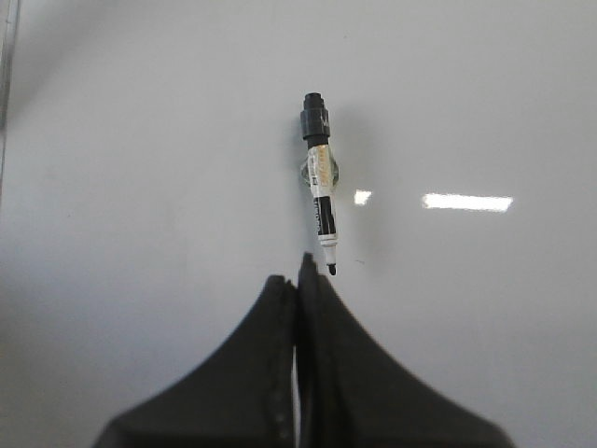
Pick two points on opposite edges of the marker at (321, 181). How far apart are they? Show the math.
Physical span: about 13.8 cm
Edge pixels: (311, 93), (333, 275)
Span in the image = sqrt((333 - 311)^2 + (275 - 93)^2) = 183 px
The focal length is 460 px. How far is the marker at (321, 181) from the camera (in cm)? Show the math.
Distance = focal length * physical span / span in the image = 460 * 13.8 / 183 = 34.7 cm
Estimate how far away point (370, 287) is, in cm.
35.9
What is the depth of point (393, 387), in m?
0.071
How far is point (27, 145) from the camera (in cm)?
37.9
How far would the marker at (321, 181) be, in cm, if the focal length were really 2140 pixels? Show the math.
Distance = focal length * physical span / span in the image = 2140 * 13.8 / 183 = 161.4 cm
